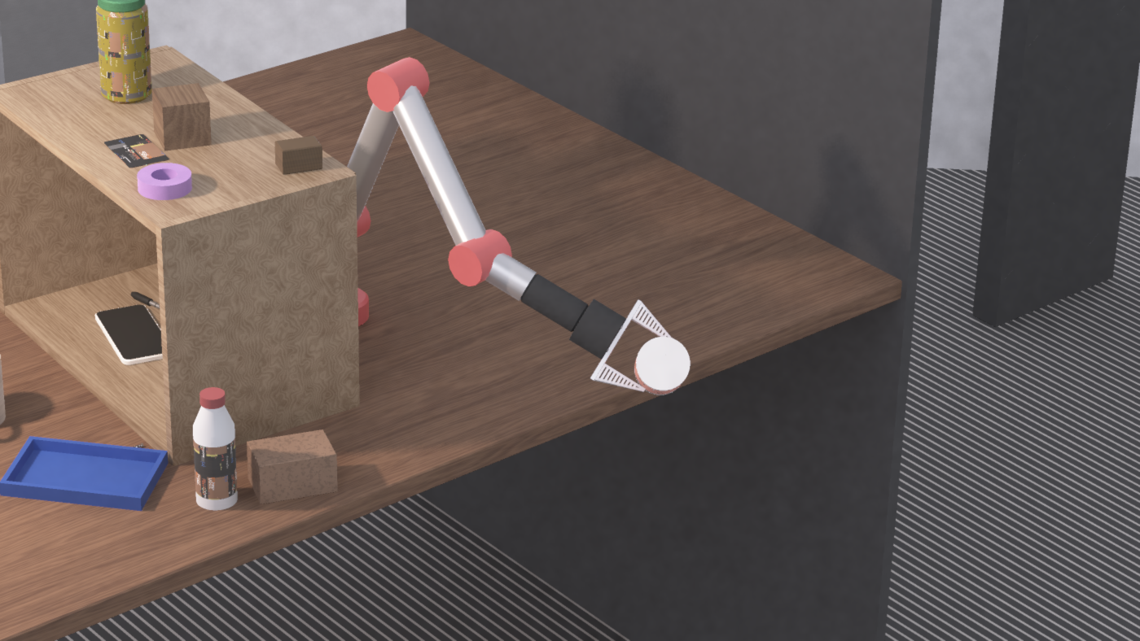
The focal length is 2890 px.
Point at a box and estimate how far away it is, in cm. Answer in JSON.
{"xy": [291, 466], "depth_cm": 350.7}
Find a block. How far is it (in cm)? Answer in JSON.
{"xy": [298, 154], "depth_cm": 356.6}
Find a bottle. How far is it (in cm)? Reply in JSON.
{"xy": [214, 452], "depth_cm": 346.5}
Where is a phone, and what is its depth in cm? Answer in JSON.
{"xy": [132, 333], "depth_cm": 384.4}
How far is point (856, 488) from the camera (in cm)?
428.9
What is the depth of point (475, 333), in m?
3.910
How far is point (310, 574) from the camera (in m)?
5.028
